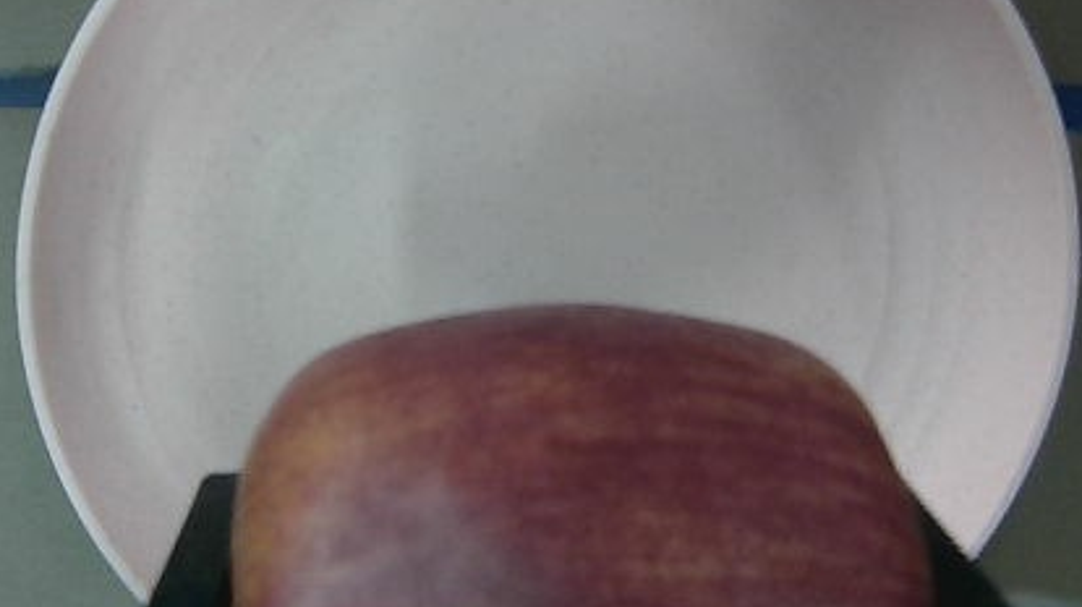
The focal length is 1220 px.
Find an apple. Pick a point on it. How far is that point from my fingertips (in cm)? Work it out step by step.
Where the fingertips would meet: pixel (548, 528), depth ≈ 15.9 cm
Apple: pixel (581, 576), depth ≈ 11.4 cm
Forward = object depth - fingertip depth = 11.4 - 15.9 = -4.5 cm
Right of the fingertips ≈ 0.0 cm
Down from the fingertips ≈ -0.6 cm
Straight-line distance = √(forward² + right² + down²) = √((-4.5)² + 0.0² + (-0.6)²) = 4.5 cm
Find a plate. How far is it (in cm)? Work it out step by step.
Position in the image: (524, 27)
Edge pixels: (25, 189), (1062, 134)
Size in the image = √((1062 - 25)² + (189 - 134)²) = 1038 px
Real size ≈ 19.0 cm
Depth = focal length × real size / size in the image = 1220 × 19.0 / 1038 = 22.3 cm
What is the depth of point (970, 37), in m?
0.224
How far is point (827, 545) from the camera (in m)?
0.120
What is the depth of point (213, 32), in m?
0.232
